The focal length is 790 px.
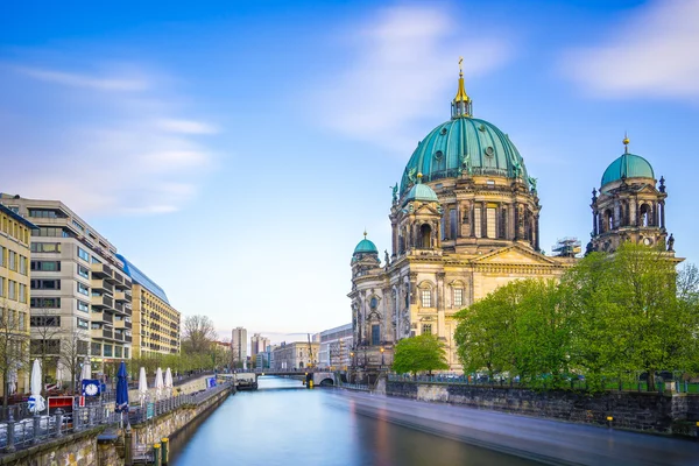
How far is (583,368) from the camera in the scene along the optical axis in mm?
67375

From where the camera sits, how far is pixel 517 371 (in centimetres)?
7862

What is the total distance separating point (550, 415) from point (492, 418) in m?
5.58

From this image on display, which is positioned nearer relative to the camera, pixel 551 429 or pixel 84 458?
pixel 84 458

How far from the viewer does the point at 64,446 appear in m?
30.9

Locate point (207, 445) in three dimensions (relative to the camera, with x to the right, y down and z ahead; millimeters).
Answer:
(-10688, 16054, 59969)

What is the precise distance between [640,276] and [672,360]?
28.5ft

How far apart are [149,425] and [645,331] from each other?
3863 centimetres

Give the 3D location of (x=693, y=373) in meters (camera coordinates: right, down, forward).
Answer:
(26.27, 10.71, 60.59)

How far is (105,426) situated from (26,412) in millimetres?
8162

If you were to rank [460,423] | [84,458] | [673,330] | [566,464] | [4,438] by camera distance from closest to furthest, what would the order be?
[4,438] < [84,458] < [566,464] < [673,330] < [460,423]

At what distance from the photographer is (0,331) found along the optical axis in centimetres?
6391

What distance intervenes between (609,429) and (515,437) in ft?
28.3

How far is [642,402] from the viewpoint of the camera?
2363 inches

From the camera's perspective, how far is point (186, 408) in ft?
240

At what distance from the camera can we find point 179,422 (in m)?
67.6

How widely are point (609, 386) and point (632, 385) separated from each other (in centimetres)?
258

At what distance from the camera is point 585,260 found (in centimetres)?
7500

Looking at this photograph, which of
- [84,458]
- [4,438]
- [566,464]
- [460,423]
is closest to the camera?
[4,438]

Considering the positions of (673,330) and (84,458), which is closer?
(84,458)

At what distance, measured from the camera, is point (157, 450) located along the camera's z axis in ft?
144

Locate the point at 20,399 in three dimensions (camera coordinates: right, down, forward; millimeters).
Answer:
(-23465, 11836, 56625)

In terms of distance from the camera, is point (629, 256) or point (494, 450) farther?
point (629, 256)
